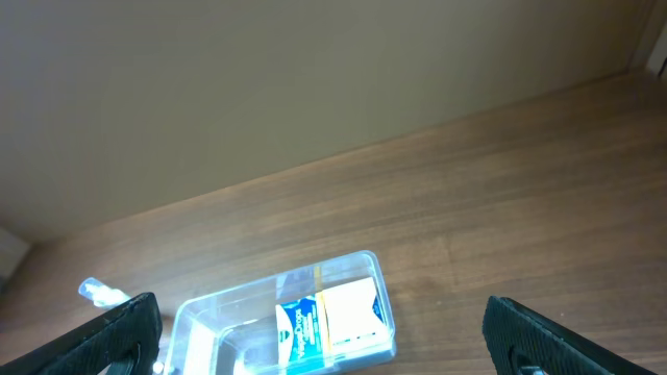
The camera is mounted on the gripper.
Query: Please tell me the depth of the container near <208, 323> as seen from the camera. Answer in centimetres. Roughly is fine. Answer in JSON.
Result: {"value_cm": 55}
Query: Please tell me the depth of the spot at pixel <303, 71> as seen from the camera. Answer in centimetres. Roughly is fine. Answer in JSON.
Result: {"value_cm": 65}
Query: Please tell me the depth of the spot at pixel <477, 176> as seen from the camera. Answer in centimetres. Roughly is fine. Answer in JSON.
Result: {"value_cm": 63}
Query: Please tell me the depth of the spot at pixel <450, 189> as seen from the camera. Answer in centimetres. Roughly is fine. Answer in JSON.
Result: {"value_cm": 63}
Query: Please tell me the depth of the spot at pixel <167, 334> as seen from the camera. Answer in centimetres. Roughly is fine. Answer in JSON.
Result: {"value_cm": 61}
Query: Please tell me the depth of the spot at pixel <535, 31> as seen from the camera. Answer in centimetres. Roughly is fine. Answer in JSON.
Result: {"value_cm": 62}
